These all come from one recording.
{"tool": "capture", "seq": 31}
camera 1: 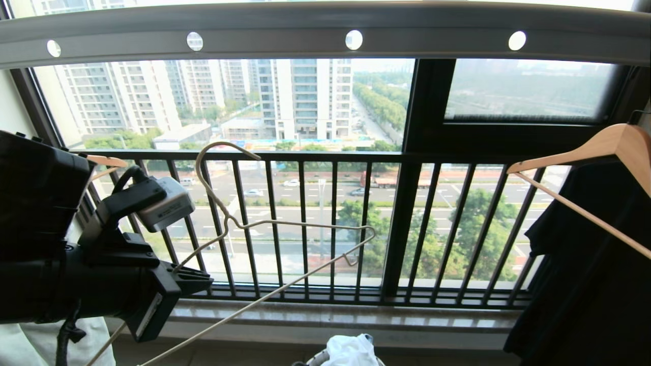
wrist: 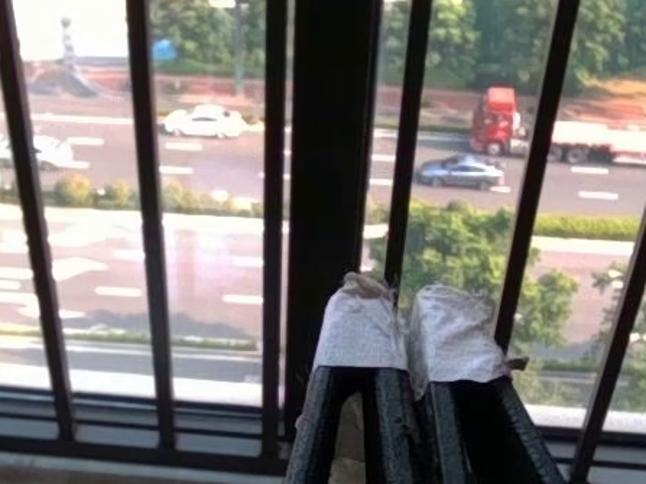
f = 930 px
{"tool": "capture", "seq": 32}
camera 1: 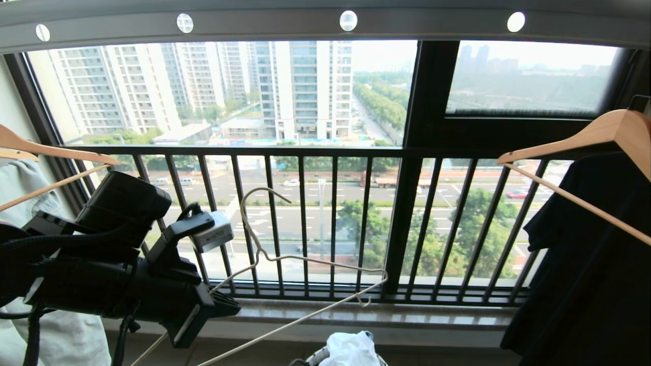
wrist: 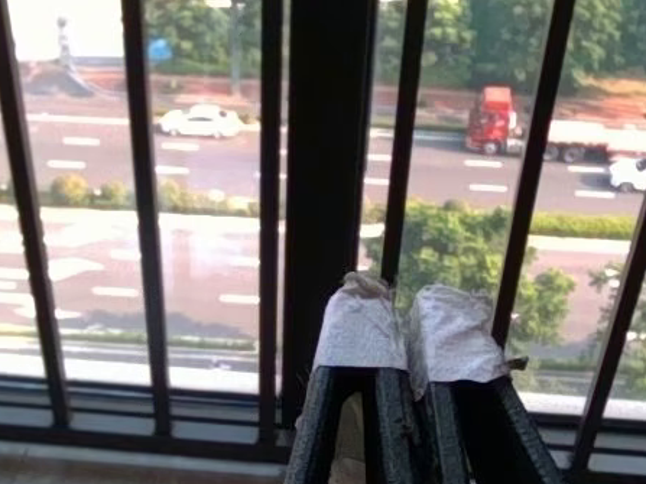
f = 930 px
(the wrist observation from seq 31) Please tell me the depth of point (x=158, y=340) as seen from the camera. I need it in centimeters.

105.8 centimetres

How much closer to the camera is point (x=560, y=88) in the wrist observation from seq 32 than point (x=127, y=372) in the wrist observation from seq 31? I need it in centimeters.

25.4 centimetres

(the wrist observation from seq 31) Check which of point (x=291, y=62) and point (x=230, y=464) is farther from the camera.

Point (x=230, y=464)

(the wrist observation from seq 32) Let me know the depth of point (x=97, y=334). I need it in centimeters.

112.0 centimetres

